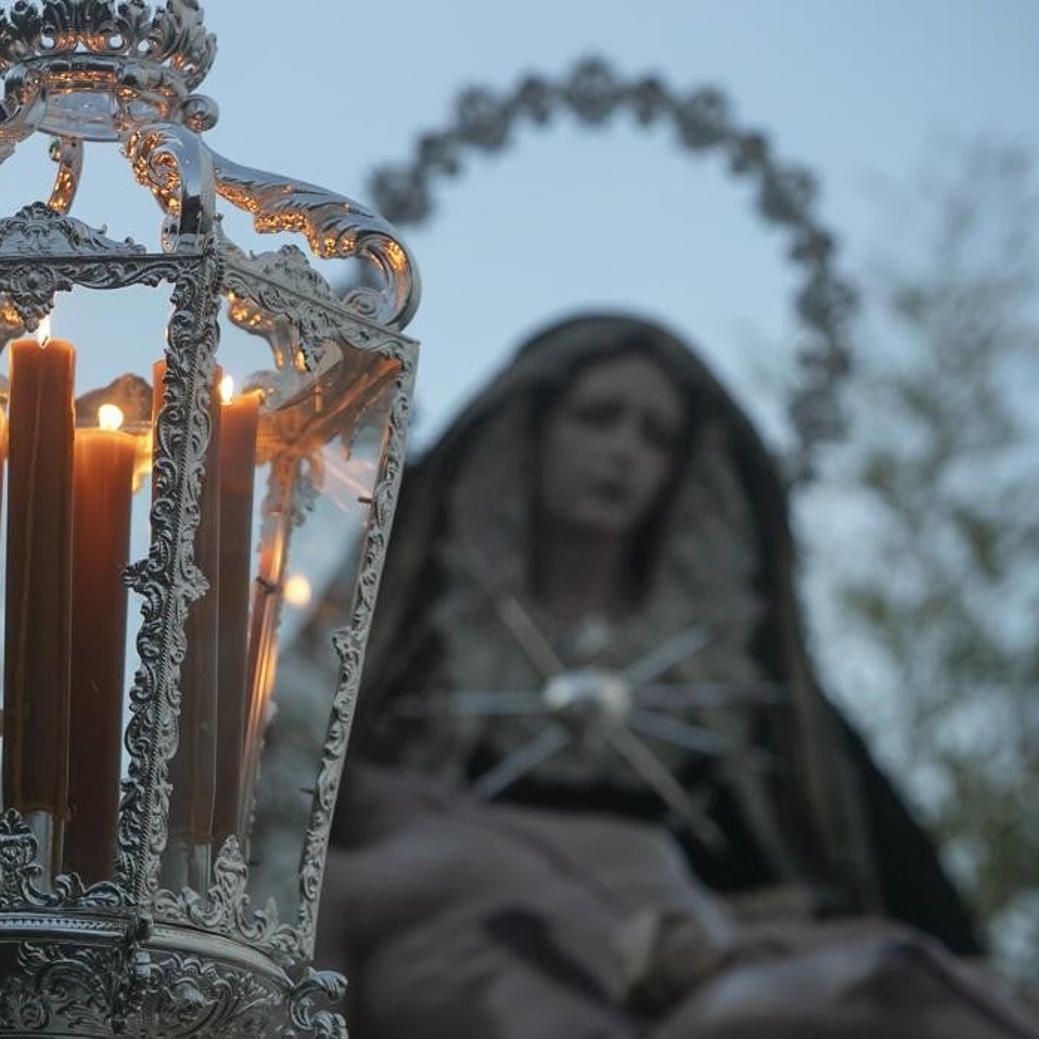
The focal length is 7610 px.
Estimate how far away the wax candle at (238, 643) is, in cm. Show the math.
Edges: (238, 396), (226, 837)
Physical size ≈ 26.6 cm
Size in the image = √((238 - 226)² + (837 - 396)²) = 441 px
Distance from the camera = focal length × physical size / size in the image = 7610 × 26.6 / 441 = 459.0 cm
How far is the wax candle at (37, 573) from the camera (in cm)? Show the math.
Edges: (56, 340), (46, 865)
Physical size ≈ 30.9 cm
Size in the image = √((56 - 46)² + (865 - 340)²) = 525 px
Distance from the camera = focal length × physical size / size in the image = 7610 × 30.9 / 525 = 447.9 cm
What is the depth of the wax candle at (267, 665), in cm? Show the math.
Edges: (286, 456), (244, 827)
Physical size ≈ 22.8 cm
Size in the image = √((286 - 244)² + (827 - 456)²) = 373 px
Distance from the camera = focal length × physical size / size in the image = 7610 × 22.8 / 373 = 465.2 cm
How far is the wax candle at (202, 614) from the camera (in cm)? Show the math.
Edges: (214, 370), (190, 849)
Physical size ≈ 28.6 cm
Size in the image = √((214 - 190)² + (849 - 370)²) = 480 px
Distance from the camera = focal length × physical size / size in the image = 7610 × 28.6 / 480 = 453.4 cm
